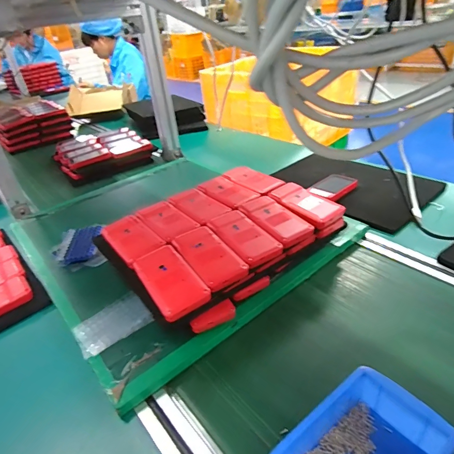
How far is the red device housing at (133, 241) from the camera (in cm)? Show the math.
Endpoints: (118, 220), (146, 254)
Real size ≈ 6.9 cm
Size in the image = √((146 − 118)² + (254 − 220)²) = 44 px
Focal length ≈ 350 px
Depth = focal length × real size ÷ size in the image = 350 × 6.9 ÷ 44 = 54.9 cm
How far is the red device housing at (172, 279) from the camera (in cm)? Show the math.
Endpoints: (152, 251), (191, 312)
Real size ≈ 9.4 cm
Size in the image = √((191 − 152)² + (312 − 251)²) = 72 px
Depth = focal length × real size ÷ size in the image = 350 × 9.4 ÷ 72 = 45.7 cm
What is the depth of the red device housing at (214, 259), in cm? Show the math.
Endpoints: (189, 231), (233, 284)
Real size ≈ 9.7 cm
Size in the image = √((233 − 189)² + (284 − 231)²) = 69 px
Depth = focal length × real size ÷ size in the image = 350 × 9.7 ÷ 69 = 49.2 cm
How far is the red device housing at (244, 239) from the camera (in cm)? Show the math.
Endpoints: (223, 214), (270, 260)
Real size ≈ 9.8 cm
Size in the image = √((270 − 223)² + (260 − 214)²) = 66 px
Depth = focal length × real size ÷ size in the image = 350 × 9.8 ÷ 66 = 52.0 cm
